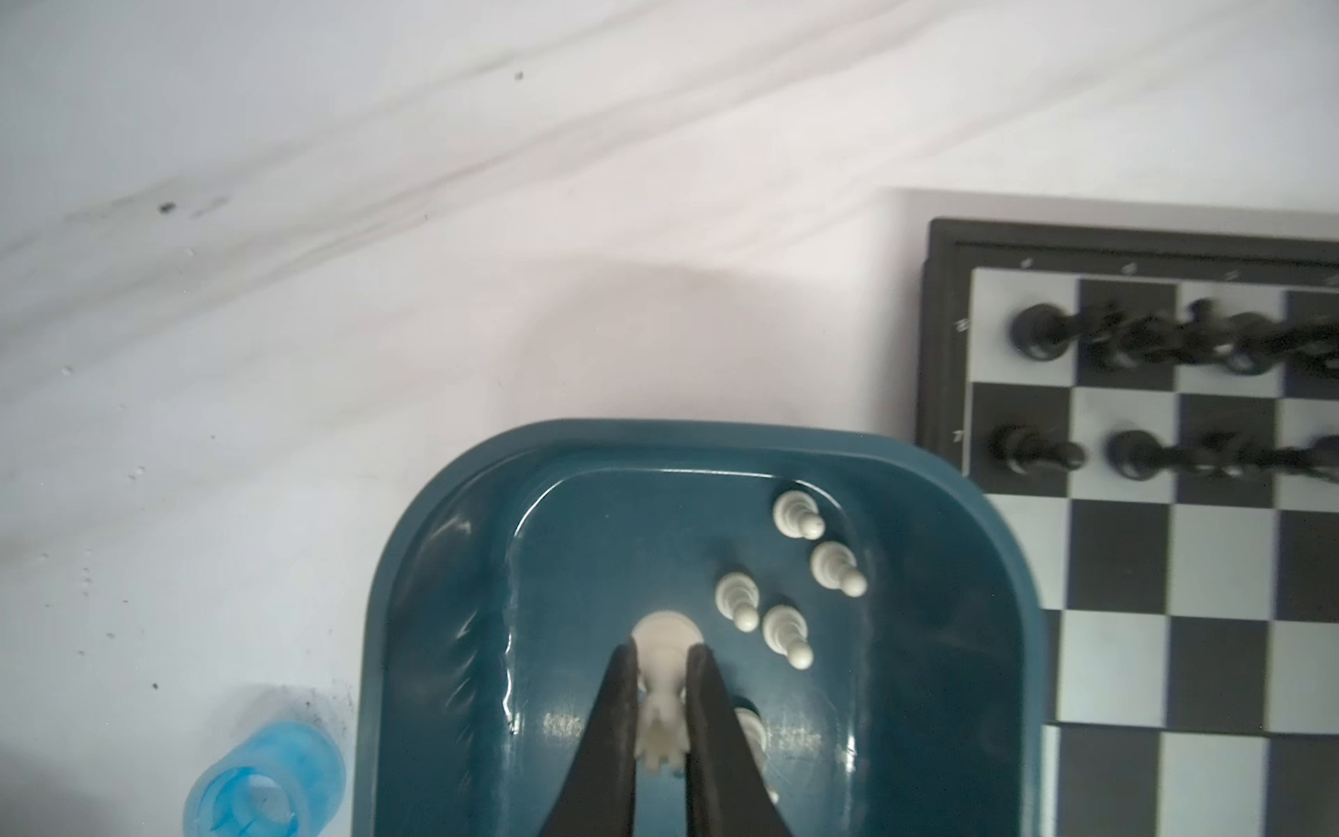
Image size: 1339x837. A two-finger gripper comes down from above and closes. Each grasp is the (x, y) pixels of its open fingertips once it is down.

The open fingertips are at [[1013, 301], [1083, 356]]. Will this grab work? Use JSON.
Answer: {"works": true}

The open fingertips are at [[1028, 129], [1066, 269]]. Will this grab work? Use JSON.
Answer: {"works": false, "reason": "misses"}

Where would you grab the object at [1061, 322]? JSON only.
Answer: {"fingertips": [[1034, 271], [1055, 392]]}

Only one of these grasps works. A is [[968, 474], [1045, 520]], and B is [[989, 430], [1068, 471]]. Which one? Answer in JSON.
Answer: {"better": "B", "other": "slips"}

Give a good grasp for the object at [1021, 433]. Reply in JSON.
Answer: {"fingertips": [[975, 423], [1080, 481]]}

